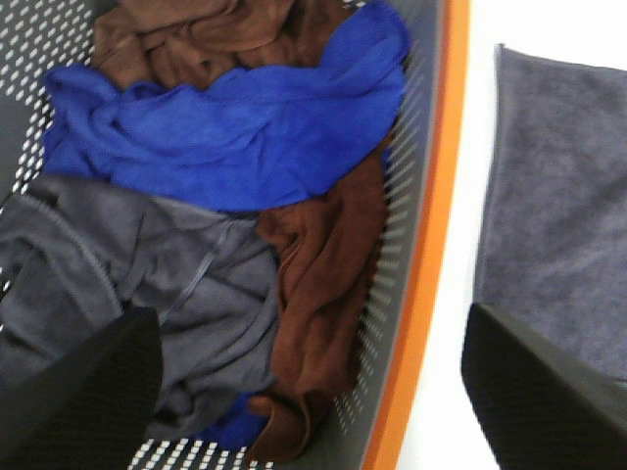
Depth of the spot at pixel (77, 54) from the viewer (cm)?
Somewhere near 36.6 cm.

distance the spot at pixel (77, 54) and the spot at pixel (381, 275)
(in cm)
~27.7 cm

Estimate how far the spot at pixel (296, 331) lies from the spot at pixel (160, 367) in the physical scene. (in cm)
Approximately 19.9 cm.

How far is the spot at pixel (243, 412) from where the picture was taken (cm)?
About 33.3 cm from the camera.

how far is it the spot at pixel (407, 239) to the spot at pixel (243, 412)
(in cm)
~17.7 cm

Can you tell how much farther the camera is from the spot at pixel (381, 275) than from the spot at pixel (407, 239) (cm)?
Roughly 5.3 cm.

